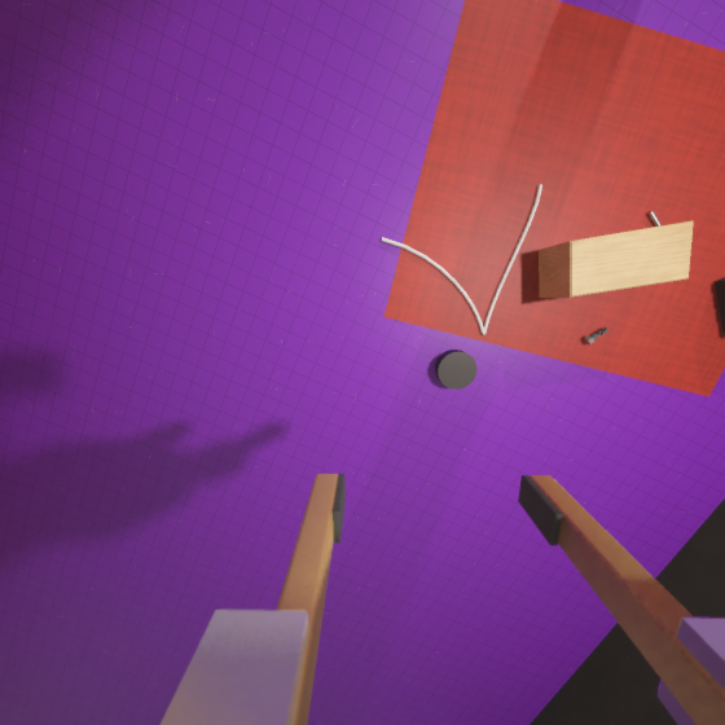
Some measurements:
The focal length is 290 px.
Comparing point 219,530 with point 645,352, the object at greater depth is point 219,530.
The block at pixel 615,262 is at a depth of 26.5 centimeters.
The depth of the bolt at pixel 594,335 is 32.4 centimeters.
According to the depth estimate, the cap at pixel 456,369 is 32.5 centimeters from the camera.
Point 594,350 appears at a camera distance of 33.5 centimeters.
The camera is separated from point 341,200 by 30.2 centimeters.
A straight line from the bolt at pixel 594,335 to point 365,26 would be 39.1 centimeters long.
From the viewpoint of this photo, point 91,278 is 32.2 centimeters away.
